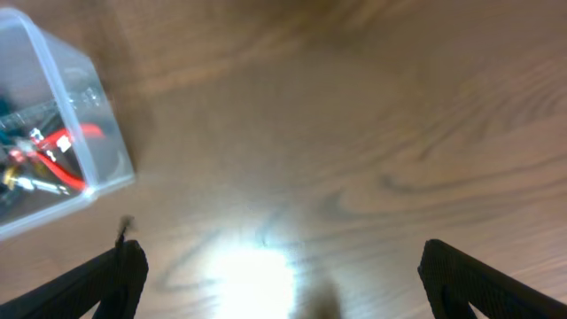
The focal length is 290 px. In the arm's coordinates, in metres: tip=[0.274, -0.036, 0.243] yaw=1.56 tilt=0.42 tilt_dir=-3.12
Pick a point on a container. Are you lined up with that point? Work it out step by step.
Container: pixel (66, 164)
Spot straight below the gripper: (285, 185)
Offset right in the image ≈ -0.262 m
Offset up in the image ≈ 0.026 m
Image right, in the arm's axes = (cos(yaw), sin(yaw)) = (cos(1.56), sin(1.56)) = (0.011, 1.000)
Image up, in the arm's axes = (-sin(yaw), cos(yaw)) = (-1.000, 0.011)
Move = offset right * image right + offset up * image up = -0.262 * (0.011, 1.000) + 0.026 * (-1.000, 0.011) = (-0.029, -0.262) m
New position = tip + move = (0.274, -0.036) + (-0.029, -0.262) = (0.245, -0.298) m
Distance to move = sqrt((-0.029)^2 + (-0.262)^2) = 0.264 m
Lined up (within 0.02 m)? 0.264 >= 0.02, so no
